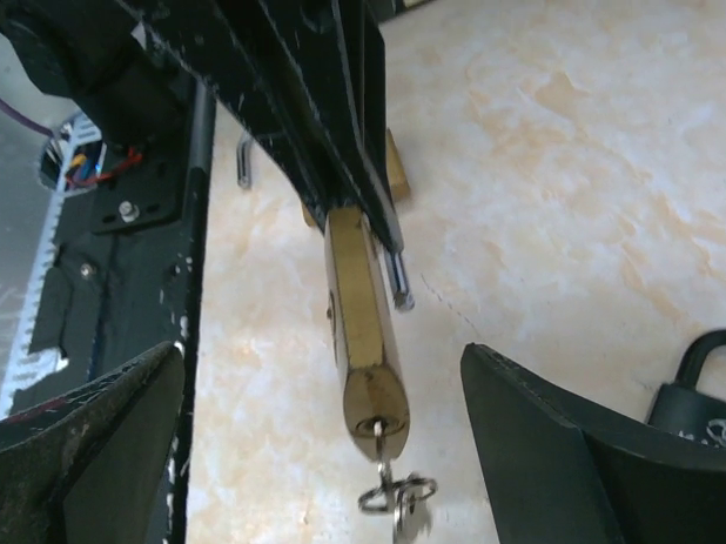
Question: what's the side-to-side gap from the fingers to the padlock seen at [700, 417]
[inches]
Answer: right 5.8

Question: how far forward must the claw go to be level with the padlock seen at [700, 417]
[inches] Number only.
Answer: 0.3

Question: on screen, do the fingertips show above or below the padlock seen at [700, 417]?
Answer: above

